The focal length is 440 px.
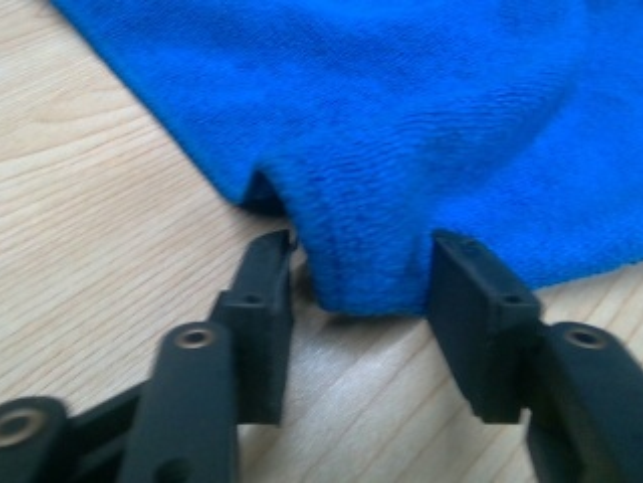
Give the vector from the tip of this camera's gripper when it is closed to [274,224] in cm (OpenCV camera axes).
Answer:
(-2.1, -1.2, 0.7)

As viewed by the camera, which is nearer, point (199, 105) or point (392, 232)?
point (392, 232)

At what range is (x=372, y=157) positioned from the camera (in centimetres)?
9.4

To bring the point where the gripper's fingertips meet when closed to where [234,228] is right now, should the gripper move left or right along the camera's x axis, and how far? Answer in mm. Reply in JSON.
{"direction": "left", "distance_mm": 33}

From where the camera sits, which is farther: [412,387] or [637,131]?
[637,131]

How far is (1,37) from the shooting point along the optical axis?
0.157 m

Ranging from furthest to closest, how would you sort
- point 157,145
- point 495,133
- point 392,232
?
point 157,145 → point 495,133 → point 392,232

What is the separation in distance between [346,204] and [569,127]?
0.090 meters

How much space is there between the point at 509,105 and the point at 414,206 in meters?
0.047

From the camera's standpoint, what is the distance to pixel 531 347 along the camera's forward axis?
0.070m

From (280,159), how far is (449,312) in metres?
0.046

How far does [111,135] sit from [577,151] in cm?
14.3

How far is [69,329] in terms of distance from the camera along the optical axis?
0.106 meters

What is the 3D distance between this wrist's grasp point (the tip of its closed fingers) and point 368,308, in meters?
0.018

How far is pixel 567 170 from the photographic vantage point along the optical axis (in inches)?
4.86

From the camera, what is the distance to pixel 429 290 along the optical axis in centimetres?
9.5

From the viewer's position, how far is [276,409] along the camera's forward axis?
7.5 cm

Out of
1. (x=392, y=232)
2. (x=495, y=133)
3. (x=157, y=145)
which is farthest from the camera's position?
(x=157, y=145)

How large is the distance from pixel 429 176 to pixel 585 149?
0.201ft

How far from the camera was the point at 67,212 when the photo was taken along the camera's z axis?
12.3 cm

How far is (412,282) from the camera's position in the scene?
9.5cm

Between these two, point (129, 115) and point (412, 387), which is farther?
point (129, 115)

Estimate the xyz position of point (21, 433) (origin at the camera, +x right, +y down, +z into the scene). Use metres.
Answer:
(-0.036, 0.023, 0.052)

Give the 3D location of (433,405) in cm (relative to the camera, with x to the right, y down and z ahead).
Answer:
(2.6, 3.8, 10.2)

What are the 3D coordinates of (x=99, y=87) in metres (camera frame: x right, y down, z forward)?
(-0.076, -0.053, 0.147)

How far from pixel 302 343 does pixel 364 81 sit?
8.8 cm

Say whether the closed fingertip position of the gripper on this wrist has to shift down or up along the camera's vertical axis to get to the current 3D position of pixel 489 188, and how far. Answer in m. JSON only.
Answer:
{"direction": "up", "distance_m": 0.021}
